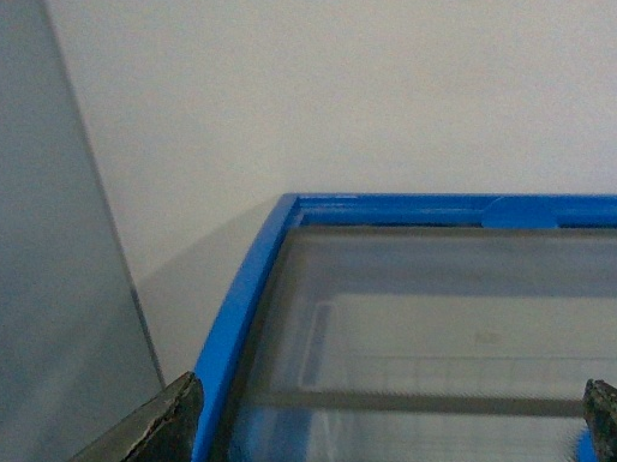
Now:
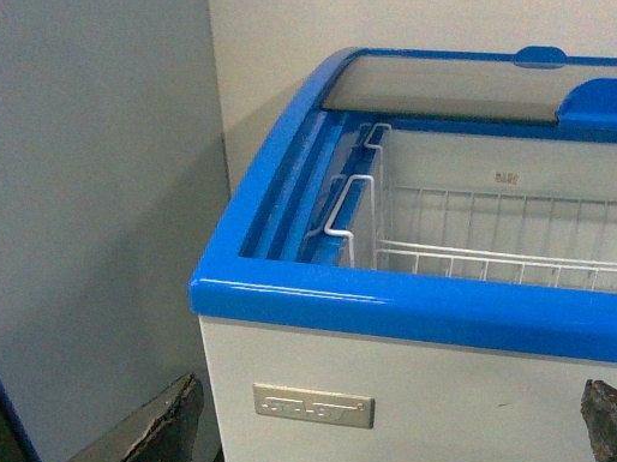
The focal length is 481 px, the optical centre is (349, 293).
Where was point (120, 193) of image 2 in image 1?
out of view
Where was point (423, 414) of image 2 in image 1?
out of view
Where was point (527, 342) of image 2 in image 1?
out of view
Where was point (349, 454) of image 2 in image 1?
out of view
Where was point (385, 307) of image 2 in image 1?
out of view
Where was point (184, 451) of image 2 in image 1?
on the gripper
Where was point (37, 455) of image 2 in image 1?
out of view
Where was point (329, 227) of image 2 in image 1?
out of view
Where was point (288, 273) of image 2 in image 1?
out of view
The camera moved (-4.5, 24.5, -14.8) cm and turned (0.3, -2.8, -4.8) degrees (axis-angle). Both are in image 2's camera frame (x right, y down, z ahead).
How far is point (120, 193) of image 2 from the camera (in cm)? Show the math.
In image 1: out of view, so can't triangulate
Depth by eye ≈ 55.6 cm
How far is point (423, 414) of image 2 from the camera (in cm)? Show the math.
In image 1: out of view, so can't triangulate
Depth by eye ≈ 27.3 cm
